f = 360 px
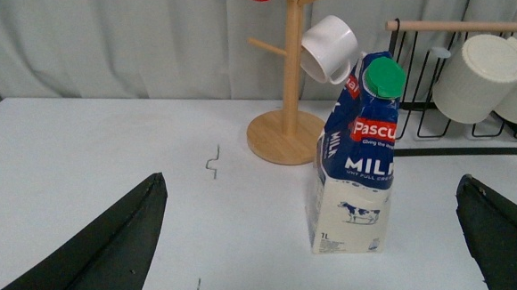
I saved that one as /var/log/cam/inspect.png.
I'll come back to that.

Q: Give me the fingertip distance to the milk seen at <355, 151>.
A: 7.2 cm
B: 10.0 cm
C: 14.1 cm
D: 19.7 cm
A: D: 19.7 cm
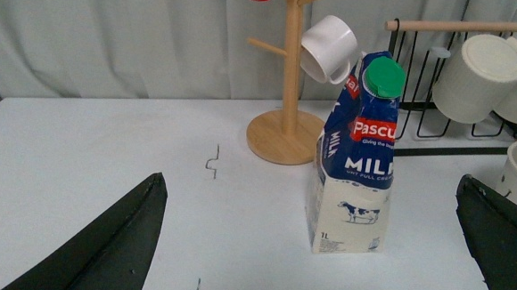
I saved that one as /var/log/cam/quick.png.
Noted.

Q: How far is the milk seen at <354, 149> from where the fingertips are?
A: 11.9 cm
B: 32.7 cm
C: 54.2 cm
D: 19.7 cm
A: D: 19.7 cm
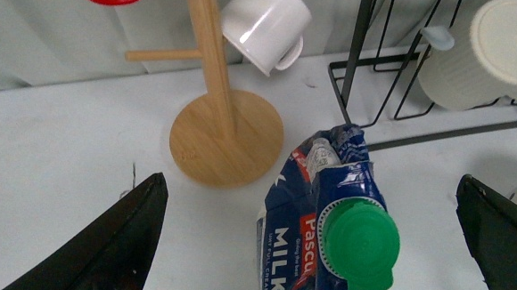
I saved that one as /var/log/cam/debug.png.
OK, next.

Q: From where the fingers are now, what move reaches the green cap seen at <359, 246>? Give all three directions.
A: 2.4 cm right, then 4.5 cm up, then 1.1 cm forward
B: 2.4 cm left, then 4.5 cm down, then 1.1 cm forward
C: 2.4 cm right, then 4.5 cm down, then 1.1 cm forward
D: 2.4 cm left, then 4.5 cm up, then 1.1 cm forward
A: C: 2.4 cm right, then 4.5 cm down, then 1.1 cm forward
